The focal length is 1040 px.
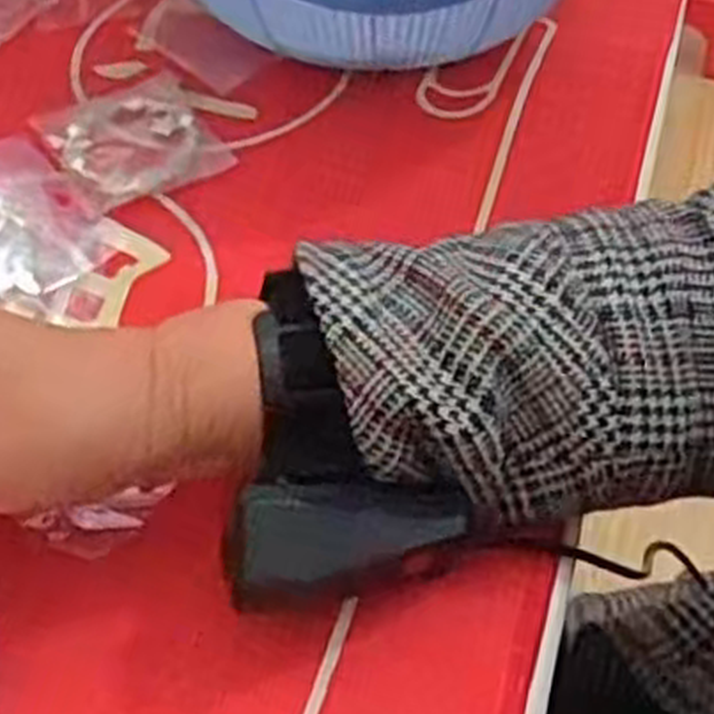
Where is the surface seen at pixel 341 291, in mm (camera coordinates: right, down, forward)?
(-5, -20, 308)

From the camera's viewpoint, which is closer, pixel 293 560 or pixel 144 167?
pixel 293 560

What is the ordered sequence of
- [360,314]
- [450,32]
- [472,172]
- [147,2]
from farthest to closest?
1. [147,2]
2. [472,172]
3. [450,32]
4. [360,314]

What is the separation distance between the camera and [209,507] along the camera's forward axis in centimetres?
35.1

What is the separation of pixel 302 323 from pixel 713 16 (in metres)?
1.434

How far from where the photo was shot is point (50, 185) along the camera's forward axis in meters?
0.428

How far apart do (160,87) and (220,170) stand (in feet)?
0.211

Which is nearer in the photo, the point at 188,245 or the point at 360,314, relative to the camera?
the point at 360,314

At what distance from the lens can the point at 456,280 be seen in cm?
31.6

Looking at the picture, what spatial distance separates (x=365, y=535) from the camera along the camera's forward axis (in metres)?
0.311

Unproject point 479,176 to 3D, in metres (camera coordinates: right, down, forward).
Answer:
(0.053, -0.079, 0.449)

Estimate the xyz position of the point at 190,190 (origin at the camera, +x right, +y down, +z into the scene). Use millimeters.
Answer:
(-71, -71, 434)

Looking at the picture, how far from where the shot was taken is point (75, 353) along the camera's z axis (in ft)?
0.965

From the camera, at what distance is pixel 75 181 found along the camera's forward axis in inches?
16.95

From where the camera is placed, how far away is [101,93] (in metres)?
0.478

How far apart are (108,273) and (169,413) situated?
12.9 cm

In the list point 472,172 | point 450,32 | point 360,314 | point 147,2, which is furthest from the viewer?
point 147,2

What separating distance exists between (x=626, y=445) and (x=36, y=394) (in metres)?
0.169

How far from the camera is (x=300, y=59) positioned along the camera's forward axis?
45.8 cm

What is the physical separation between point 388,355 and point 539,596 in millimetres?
94

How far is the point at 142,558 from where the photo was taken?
1.126 feet

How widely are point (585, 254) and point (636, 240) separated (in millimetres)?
19

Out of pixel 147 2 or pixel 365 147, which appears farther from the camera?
pixel 147 2
